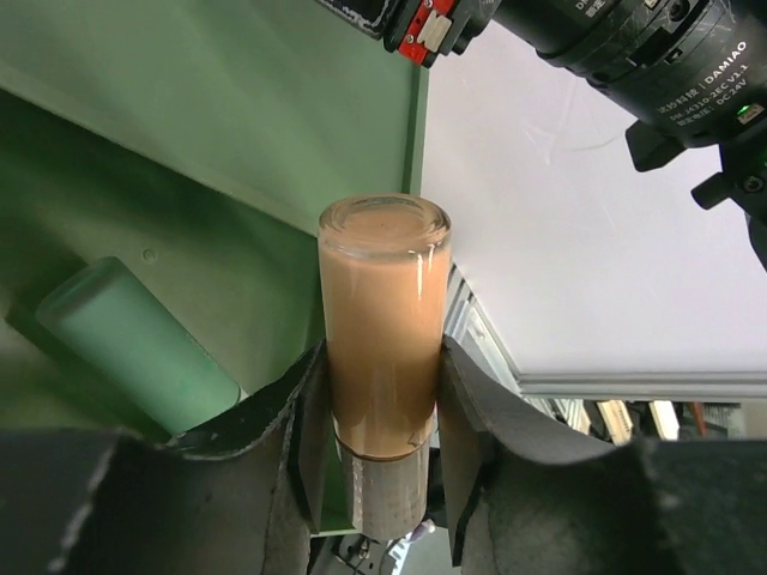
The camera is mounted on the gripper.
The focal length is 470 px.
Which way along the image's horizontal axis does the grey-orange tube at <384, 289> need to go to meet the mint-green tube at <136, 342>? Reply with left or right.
left
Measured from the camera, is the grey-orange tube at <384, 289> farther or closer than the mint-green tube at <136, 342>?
closer
